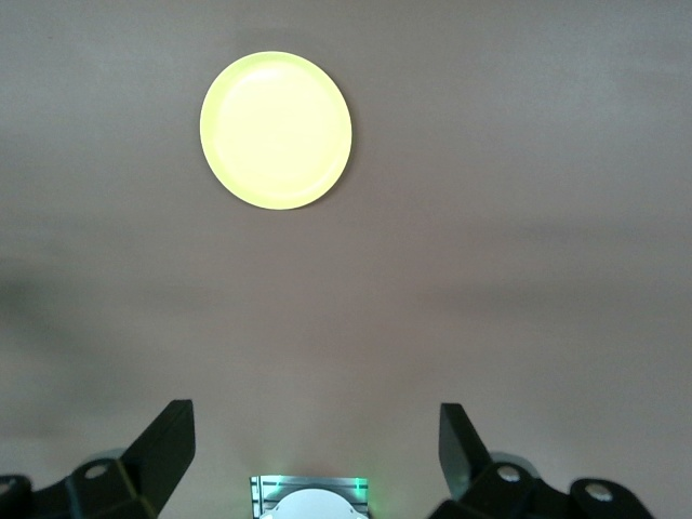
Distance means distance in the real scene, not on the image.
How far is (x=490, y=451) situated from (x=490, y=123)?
50.5 centimetres

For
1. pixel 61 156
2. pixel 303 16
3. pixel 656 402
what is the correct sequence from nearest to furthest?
pixel 303 16, pixel 61 156, pixel 656 402

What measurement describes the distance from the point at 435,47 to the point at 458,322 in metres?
0.364

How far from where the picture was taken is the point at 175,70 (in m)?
0.505

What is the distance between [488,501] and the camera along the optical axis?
0.094 metres

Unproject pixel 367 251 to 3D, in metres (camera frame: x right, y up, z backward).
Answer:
(0.025, 0.013, -0.571)

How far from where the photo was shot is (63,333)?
61.7cm

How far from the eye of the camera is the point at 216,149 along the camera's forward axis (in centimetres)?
52.6

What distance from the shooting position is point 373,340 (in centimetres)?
61.2

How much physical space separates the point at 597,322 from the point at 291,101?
0.522 metres

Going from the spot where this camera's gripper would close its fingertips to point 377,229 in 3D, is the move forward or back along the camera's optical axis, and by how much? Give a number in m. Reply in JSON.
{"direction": "forward", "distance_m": 0.398}

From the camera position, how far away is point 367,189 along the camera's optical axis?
546mm

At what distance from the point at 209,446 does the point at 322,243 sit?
0.391 meters

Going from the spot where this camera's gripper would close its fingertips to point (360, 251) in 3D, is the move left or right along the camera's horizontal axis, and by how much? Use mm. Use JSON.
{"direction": "right", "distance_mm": 27}

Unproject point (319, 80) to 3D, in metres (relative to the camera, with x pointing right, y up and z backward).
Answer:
(-0.035, 0.216, -0.498)

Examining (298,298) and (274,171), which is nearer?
(274,171)

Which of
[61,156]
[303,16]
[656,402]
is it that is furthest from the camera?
[656,402]

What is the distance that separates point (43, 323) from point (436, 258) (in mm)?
579

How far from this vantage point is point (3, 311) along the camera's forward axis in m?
0.606

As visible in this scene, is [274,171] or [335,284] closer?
[274,171]

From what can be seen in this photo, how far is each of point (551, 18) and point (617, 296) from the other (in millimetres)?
376

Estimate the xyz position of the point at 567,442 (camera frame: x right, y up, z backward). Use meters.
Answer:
(0.349, -0.291, -0.663)

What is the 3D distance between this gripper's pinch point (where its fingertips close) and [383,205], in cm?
41.4

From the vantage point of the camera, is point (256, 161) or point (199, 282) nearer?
point (256, 161)

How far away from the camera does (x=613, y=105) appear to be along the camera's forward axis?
1.669ft

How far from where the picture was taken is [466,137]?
524mm

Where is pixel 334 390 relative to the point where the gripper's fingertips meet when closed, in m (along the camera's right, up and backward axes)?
(-0.011, -0.139, -0.476)
